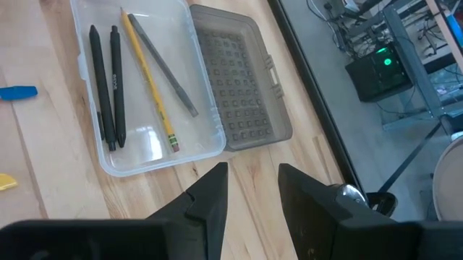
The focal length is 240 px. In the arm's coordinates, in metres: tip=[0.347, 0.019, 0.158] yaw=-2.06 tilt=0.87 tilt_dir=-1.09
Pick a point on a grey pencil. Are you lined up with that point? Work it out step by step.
Grey pencil: at (165, 66)
Where the gripper would land if lowered vertically: (148, 193)
Offset right in the image ~ 0.002 m
Offset up in the image ~ 0.154 m
Image right, in the arm's axes = (cos(yaw), sin(yaw)) = (cos(-2.06), sin(-2.06)) = (-0.470, -0.883)
Image up, in the arm's axes = (-sin(yaw), cos(yaw)) = (0.883, -0.470)
Move = offset right * image right + offset up * image up = 0.002 * (-0.470, -0.883) + 0.154 * (0.883, -0.470) = (0.135, -0.074) m
Goal = tip + move = (0.347, 0.019) + (0.135, -0.074) = (0.482, -0.055) m
Distance to move = sqrt(0.135**2 + (-0.074)**2) = 0.154 m
Lined up (within 0.02 m)? 0.154 >= 0.02, so no
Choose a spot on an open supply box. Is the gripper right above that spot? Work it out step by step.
Open supply box: at (155, 87)
Where the gripper would land if lowered vertically: (148, 193)
Offset right in the image ~ -0.007 m, ignoring height (the point only appears right of the landing spot because of the viewpoint)
Offset up in the image ~ 0.123 m
Image right, in the arm's axes = (cos(yaw), sin(yaw)) = (cos(-2.06), sin(-2.06)) = (-0.470, -0.883)
Image up, in the arm's axes = (-sin(yaw), cos(yaw)) = (0.883, -0.470)
Move = offset right * image right + offset up * image up = -0.007 * (-0.470, -0.883) + 0.123 * (0.883, -0.470) = (0.112, -0.052) m
Goal = tip + move = (0.347, 0.019) + (0.112, -0.052) = (0.459, -0.033) m
Distance to move = sqrt(0.112**2 + (-0.052)**2) = 0.123 m
Lined up (within 0.02 m)? 0.123 >= 0.02, so no
